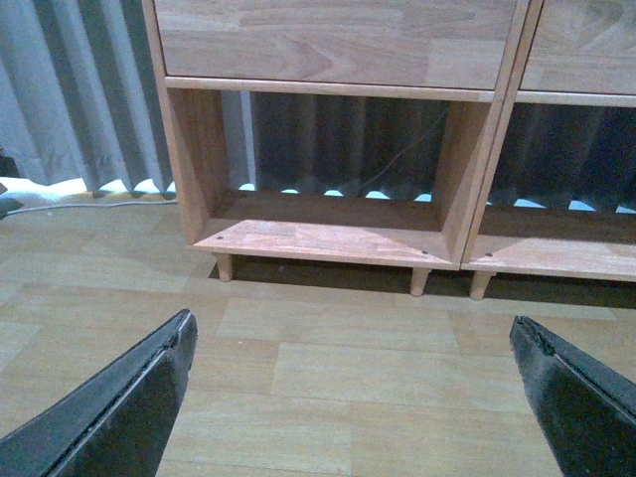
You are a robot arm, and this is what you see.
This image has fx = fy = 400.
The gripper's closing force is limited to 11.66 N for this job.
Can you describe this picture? Two wooden units with open lower shelves and short legs stand on a plank-patterned floor in front of a curtain, with dark gripper fingers at the lower left and right edges.
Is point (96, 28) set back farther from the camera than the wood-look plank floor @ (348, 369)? yes
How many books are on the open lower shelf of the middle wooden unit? There are no books there, as that shelf is empty.
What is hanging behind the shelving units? A pleated curtain hangs behind the shelving units.
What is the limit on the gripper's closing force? The closing force is limited to 11.66 N.
